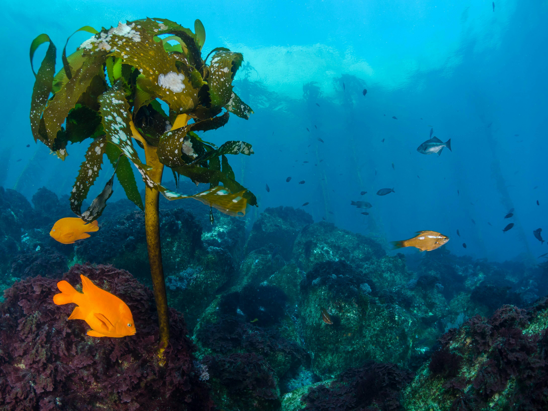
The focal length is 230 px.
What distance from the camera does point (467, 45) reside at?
3593cm

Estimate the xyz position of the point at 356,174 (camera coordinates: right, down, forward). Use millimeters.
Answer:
(12229, -4647, 34941)

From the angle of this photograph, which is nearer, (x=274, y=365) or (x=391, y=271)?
(x=274, y=365)

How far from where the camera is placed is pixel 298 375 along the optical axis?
192 inches

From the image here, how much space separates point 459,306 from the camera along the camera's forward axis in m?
8.81

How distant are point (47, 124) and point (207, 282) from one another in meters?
5.41

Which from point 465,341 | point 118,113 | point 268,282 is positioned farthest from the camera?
point 268,282

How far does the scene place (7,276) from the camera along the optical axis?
668 cm

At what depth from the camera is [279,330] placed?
18.7ft

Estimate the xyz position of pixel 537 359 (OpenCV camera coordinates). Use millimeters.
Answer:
(2110, 1237, 1963)

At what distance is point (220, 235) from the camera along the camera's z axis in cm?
1063

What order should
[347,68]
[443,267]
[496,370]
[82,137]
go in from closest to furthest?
[82,137]
[496,370]
[443,267]
[347,68]

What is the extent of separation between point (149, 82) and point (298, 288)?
26.2 ft

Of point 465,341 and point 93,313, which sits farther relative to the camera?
point 465,341

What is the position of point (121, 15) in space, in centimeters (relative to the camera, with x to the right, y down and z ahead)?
(-2065, -2553, 2956)

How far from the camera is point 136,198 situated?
1.76m

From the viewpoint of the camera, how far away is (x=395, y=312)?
5.25 m

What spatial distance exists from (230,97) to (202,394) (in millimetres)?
2647

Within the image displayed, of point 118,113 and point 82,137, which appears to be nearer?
point 118,113

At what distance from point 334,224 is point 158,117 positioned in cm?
1567

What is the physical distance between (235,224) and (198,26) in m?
11.5

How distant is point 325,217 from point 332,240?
8.22m

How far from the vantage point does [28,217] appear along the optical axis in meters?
10.6
